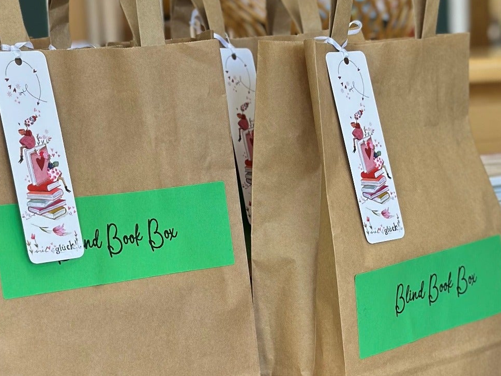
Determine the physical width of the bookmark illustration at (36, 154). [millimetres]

38 millimetres wide.

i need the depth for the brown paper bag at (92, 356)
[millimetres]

The camera is 947 millimetres from the brown paper bag at (92, 356).

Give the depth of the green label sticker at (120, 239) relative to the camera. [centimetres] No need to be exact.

Maybe 96 centimetres.

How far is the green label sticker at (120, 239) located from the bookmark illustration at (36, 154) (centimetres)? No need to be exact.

Close to 9 centimetres.

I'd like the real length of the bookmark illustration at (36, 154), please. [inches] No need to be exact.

Maybe 6 inches.

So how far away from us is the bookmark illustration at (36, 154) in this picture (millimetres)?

925 millimetres or so.

